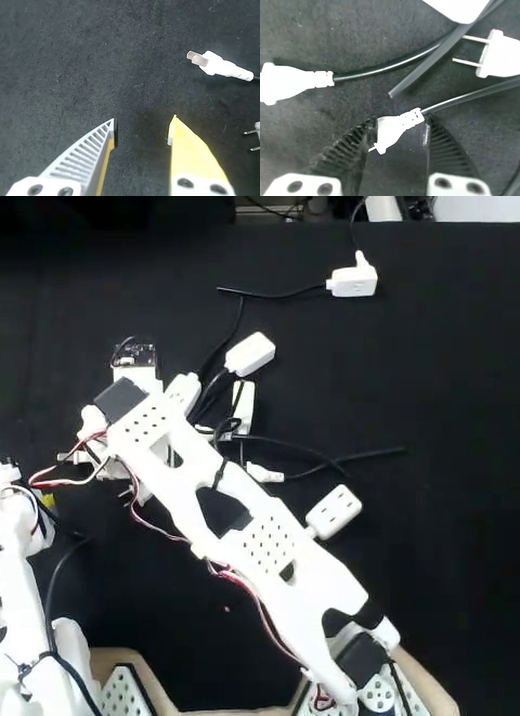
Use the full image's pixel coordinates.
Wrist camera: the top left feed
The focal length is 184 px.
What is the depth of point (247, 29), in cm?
15.4
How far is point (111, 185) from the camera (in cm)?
15.3
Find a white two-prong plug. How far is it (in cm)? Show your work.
Pixel: (219, 65)
Edges: (188, 52), (244, 80)
Apparent span = √((244 - 188)² + (80 - 52)²) = 63 px
Physical span ≈ 5.2 cm
Depth = focal length × physical span / apparent span = 184 × 5.2 / 63 = 15.2 cm
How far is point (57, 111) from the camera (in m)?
0.159
